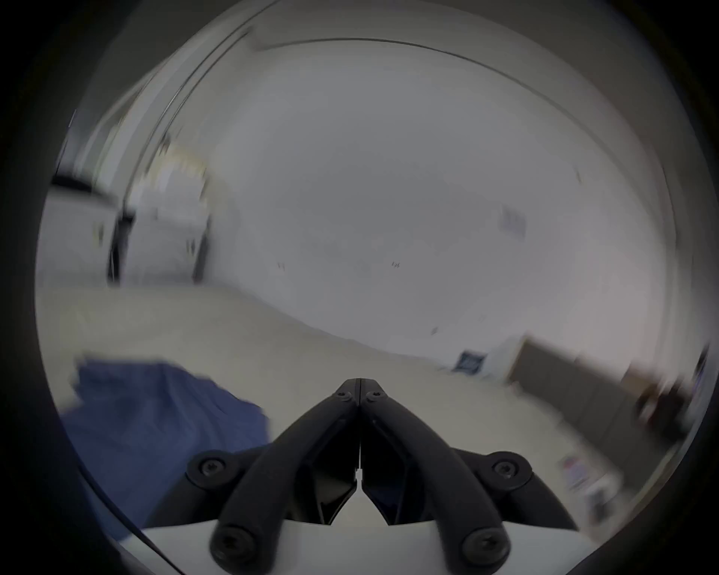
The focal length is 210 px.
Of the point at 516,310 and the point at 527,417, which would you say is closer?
the point at 527,417

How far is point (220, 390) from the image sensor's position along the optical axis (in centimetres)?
34.3

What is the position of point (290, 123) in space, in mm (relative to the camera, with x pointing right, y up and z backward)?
(-514, 1225, -1210)

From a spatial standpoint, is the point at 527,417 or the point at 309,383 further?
the point at 527,417

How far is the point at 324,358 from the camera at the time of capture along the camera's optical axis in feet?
2.452

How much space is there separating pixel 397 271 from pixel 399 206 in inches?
14.91

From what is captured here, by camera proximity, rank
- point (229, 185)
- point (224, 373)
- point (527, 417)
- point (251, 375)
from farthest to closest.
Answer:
point (229, 185)
point (527, 417)
point (251, 375)
point (224, 373)

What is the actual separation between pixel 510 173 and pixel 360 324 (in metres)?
1.414

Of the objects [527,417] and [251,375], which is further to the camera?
[527,417]

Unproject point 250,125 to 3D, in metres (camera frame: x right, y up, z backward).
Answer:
(-0.895, 1.333, -1.247)

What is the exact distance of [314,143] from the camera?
1.192 m

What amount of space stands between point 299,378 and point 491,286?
1.128m

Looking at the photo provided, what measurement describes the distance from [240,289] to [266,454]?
4.584 ft

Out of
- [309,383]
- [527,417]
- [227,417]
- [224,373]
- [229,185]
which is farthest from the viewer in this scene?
[229,185]

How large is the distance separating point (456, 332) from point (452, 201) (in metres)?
0.771

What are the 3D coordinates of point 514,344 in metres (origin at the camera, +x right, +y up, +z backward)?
(0.988, -0.363, -1.094)

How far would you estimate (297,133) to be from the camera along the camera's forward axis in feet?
3.950

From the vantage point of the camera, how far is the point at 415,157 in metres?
1.130

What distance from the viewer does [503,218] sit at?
1.086 m

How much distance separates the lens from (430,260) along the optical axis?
3.732 ft

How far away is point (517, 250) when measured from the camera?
3.546 ft

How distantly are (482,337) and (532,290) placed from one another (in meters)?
0.466

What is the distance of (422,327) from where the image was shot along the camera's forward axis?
3.763 ft
